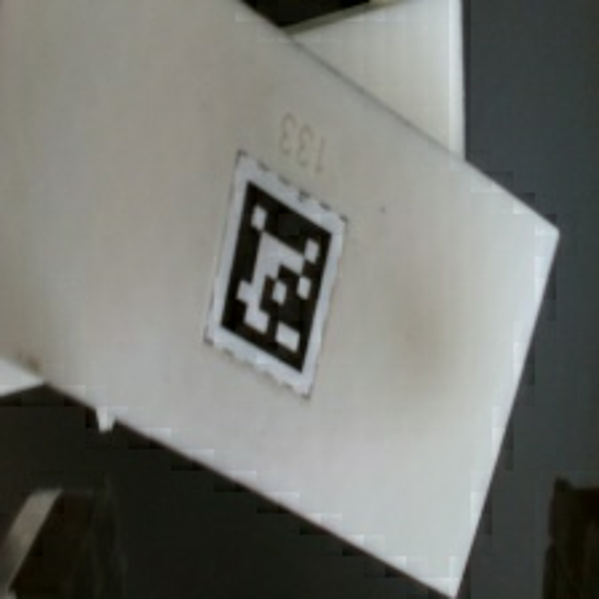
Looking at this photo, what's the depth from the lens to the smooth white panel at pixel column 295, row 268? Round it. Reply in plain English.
Seen from the camera, the smooth white panel at pixel column 295, row 268 lies at a depth of 9 centimetres.
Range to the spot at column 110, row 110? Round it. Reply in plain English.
The z-distance from the camera to the spot at column 110, row 110 is 8 centimetres.
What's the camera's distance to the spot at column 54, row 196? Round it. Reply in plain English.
The spot at column 54, row 196 appears at a camera distance of 9 centimetres.
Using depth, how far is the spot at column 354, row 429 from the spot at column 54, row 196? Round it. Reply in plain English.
The segment joining the spot at column 354, row 429 and the spot at column 54, row 196 has a length of 7 centimetres.
